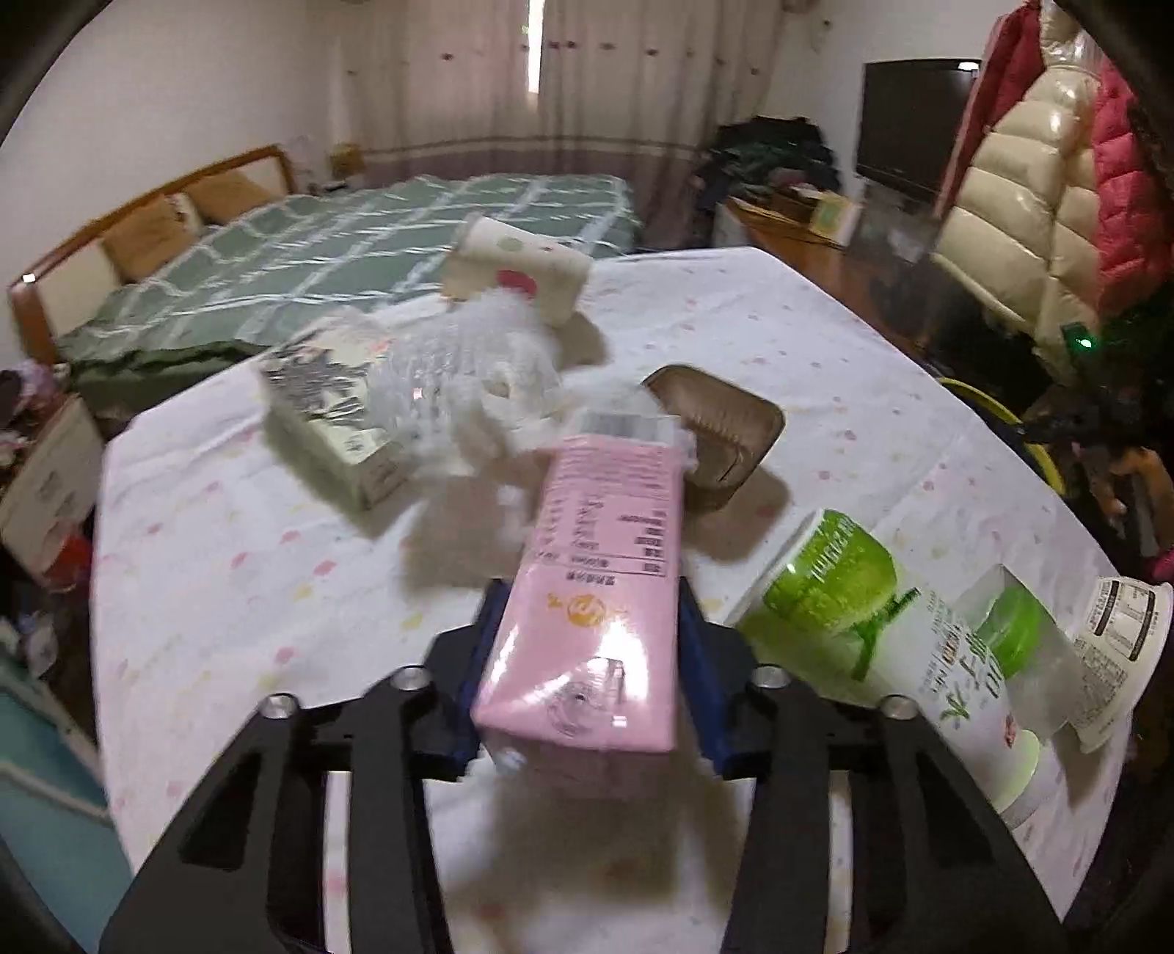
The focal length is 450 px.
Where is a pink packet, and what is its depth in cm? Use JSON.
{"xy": [577, 697], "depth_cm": 7.7}
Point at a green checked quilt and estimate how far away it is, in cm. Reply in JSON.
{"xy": [299, 256], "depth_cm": 106.4}
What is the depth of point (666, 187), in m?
2.40
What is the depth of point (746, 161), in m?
1.69
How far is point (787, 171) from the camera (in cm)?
161.4
